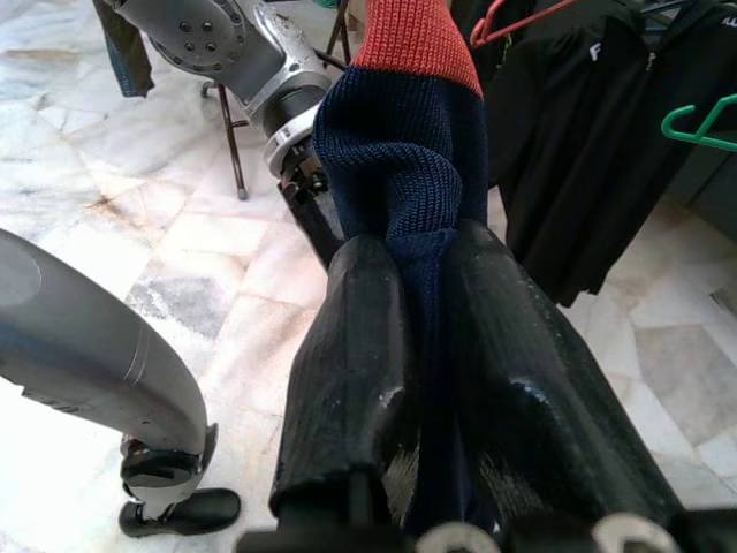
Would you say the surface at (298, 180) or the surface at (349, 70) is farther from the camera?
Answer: the surface at (298, 180)
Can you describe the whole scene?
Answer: A black gripper pinches a navy and red ribbed knit in the middle of the view, with grey robot arm parts on the left. Dark garments hang on the right near red and green hangers. The floor below is covered with light, marble-like tiles.
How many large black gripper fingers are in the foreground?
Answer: There are two large black gripper fingers.
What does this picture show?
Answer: A robot gripper is holding a piece of navy and red knitted fabric above a pale stone floor, with dark clothes hanging nearby.
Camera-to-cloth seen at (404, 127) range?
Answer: around 8.5 centimeters
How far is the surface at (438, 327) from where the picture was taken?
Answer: around 7.2 centimeters
